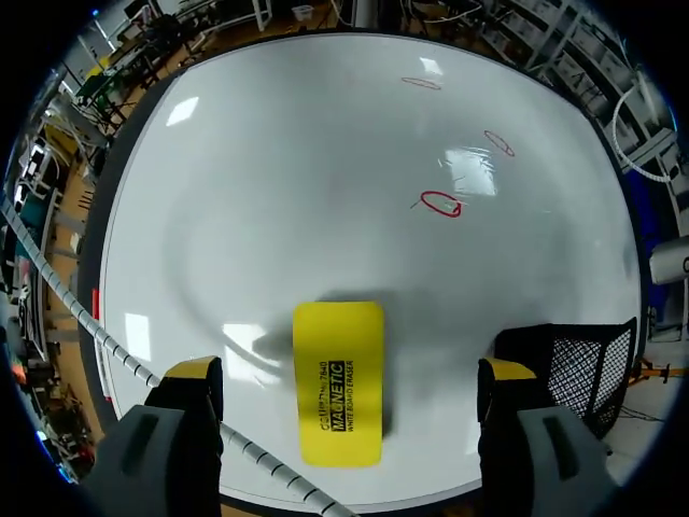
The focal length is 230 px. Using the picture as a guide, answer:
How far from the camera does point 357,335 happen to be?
0.381 feet

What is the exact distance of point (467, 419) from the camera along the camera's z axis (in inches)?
5.03

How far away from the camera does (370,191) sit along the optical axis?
158 millimetres

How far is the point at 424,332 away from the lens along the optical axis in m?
0.141

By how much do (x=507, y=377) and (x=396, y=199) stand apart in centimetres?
13.3

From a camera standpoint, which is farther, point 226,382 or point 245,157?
point 245,157

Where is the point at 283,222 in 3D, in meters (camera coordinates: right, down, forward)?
(-0.047, -0.029, 0.153)

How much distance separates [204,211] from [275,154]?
7.5cm

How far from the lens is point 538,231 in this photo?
0.511 ft

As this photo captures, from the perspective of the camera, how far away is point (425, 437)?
0.126 meters

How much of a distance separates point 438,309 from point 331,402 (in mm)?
91

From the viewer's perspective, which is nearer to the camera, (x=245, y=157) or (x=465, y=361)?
(x=465, y=361)

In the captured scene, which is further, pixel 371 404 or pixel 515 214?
pixel 515 214

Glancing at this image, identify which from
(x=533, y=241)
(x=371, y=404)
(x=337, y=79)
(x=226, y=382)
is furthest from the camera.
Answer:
(x=337, y=79)

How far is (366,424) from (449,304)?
95 mm

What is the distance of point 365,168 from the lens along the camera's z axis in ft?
0.531

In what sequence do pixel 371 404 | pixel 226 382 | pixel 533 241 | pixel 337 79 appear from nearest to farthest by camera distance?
pixel 371 404, pixel 226 382, pixel 533 241, pixel 337 79

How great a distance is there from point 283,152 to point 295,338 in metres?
0.142

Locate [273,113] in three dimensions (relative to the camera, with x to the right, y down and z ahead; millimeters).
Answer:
(-73, -143, 173)

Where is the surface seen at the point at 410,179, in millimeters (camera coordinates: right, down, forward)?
(46, -64, 161)

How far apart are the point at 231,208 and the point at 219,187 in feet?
0.088

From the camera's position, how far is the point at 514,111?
18.6 cm

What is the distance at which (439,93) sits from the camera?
18.3 cm
